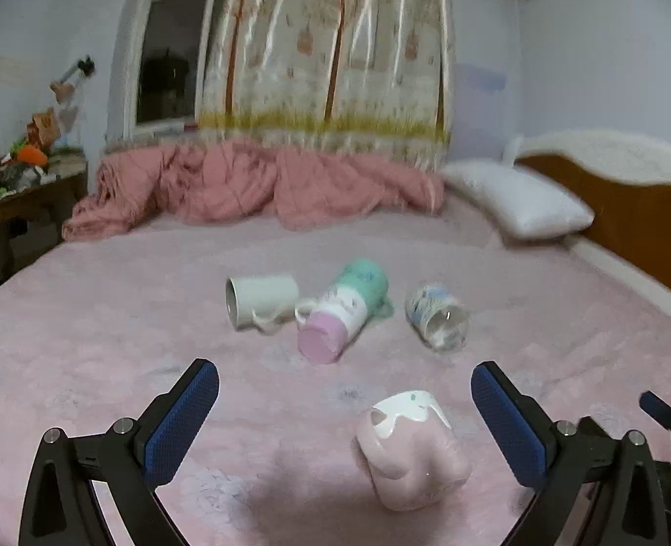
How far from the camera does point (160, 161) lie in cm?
96.4

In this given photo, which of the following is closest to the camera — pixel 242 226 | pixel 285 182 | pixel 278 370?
pixel 278 370

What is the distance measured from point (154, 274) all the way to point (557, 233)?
1280mm

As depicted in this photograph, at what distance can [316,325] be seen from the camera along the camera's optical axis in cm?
40.4

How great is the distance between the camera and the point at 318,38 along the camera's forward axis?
111.6cm

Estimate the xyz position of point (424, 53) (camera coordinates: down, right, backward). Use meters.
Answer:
(-1.030, 0.412, -1.089)

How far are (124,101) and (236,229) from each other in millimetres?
1284

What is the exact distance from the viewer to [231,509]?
193 mm

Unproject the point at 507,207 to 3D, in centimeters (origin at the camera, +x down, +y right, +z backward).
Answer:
(-22.1, 57.8, -87.5)

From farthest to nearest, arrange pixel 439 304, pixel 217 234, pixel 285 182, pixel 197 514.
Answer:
pixel 285 182
pixel 217 234
pixel 439 304
pixel 197 514

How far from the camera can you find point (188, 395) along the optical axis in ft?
0.273

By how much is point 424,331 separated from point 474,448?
0.211 meters

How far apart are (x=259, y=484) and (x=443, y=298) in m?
0.373

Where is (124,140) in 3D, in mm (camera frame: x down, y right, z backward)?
(-777, -1243, -1315)

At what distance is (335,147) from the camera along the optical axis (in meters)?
1.328

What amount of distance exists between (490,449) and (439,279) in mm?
477

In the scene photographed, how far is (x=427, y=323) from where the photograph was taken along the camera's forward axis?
0.439m

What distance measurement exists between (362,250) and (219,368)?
55.6 cm

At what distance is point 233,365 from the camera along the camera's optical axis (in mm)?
389

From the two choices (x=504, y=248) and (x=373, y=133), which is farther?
(x=373, y=133)

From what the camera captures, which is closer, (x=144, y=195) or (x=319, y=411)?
(x=319, y=411)

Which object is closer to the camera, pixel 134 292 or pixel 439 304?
pixel 439 304

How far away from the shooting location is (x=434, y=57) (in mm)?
1101
